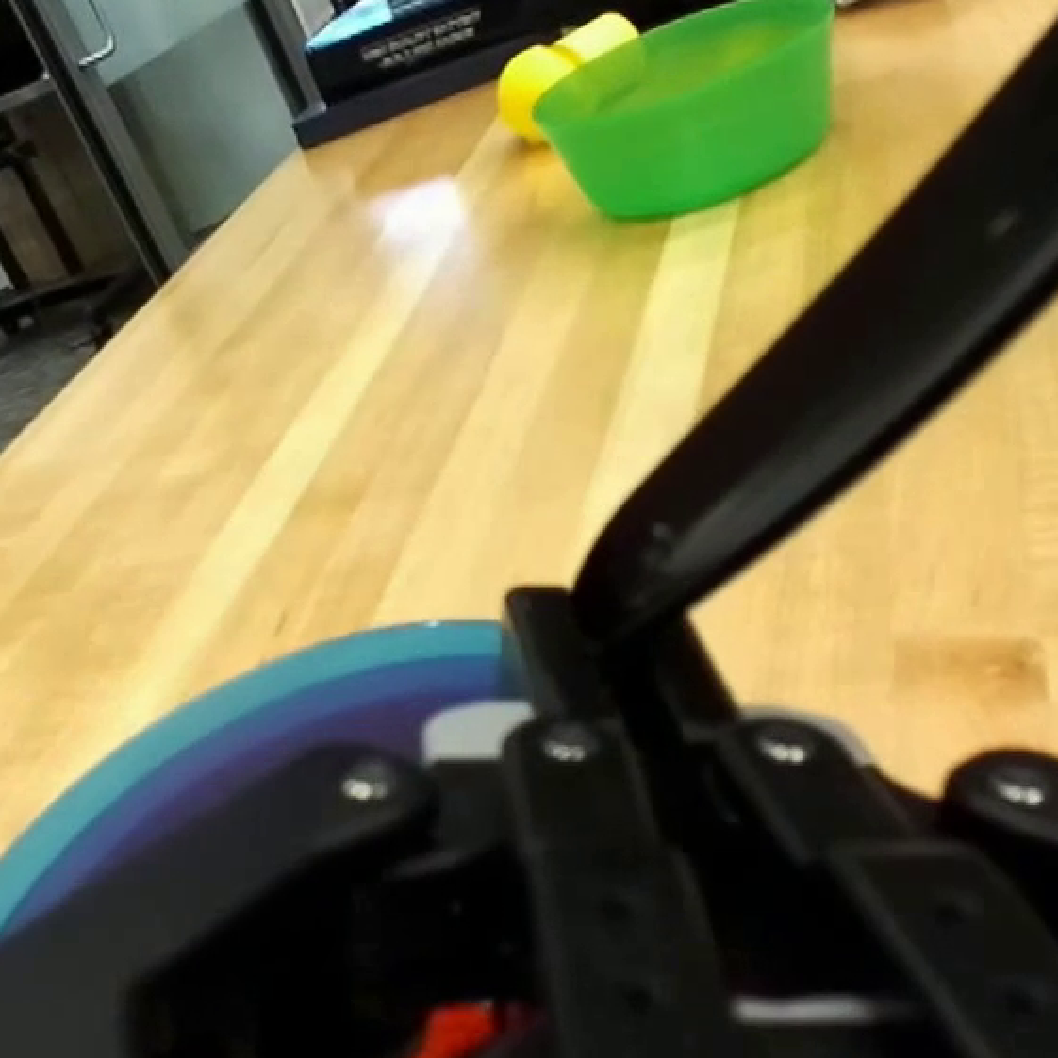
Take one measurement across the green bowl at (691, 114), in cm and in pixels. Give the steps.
True span ~ 10.2 cm
Edges: (566, 164), (829, 59)
Apparent span = sqrt((829 - 566)**2 + (164 - 59)**2) = 283 px
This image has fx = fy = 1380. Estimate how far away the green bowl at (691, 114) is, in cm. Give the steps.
Depth = focal length * true span / apparent span = 1380 * 10.2 / 283 = 49.7 cm
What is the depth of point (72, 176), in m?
4.70
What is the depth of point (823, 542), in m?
0.32
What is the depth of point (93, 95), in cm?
410.2
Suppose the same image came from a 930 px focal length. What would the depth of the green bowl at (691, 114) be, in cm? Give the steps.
Depth = focal length * true span / apparent span = 930 * 10.2 / 283 = 33.5 cm
